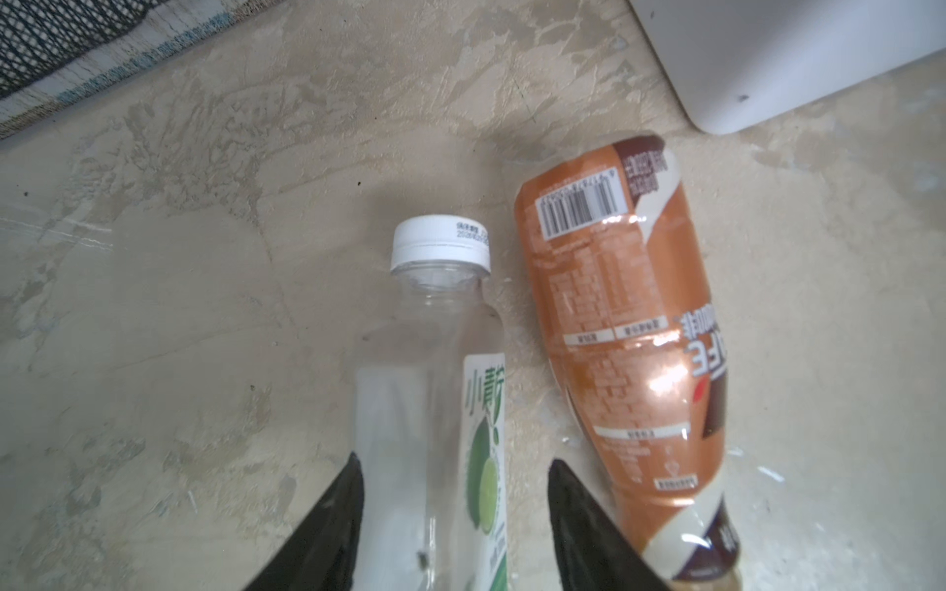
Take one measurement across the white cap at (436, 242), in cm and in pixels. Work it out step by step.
Actual size ≈ 3.8 cm
Opposite edges: (393, 242), (488, 243)
Apparent size = √((488 - 393)² + (243 - 242)²) = 95 px
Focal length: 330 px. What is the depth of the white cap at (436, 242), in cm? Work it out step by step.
Distance = focal length · actual size / apparent size = 330 · 3.8 / 95 = 13.2 cm
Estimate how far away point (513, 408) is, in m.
0.157
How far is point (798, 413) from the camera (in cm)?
13.7
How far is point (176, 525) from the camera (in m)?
0.177
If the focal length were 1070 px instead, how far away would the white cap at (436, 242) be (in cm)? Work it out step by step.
Distance = focal length · actual size / apparent size = 1070 · 3.8 / 95 = 42.8 cm
